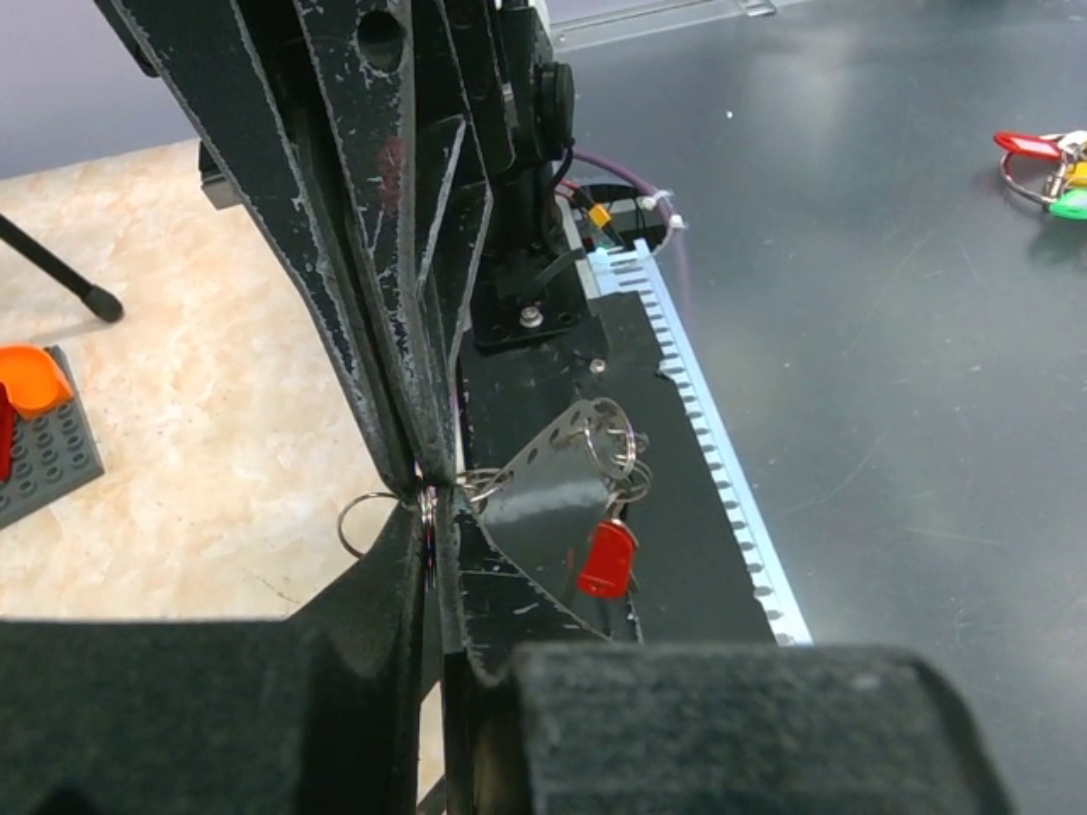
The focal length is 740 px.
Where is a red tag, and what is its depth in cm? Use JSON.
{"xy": [1025, 145], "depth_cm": 44.1}
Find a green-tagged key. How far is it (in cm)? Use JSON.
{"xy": [1086, 204], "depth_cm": 40.2}
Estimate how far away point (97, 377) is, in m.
0.48
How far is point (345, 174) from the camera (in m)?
0.12
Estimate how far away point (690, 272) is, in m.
0.45
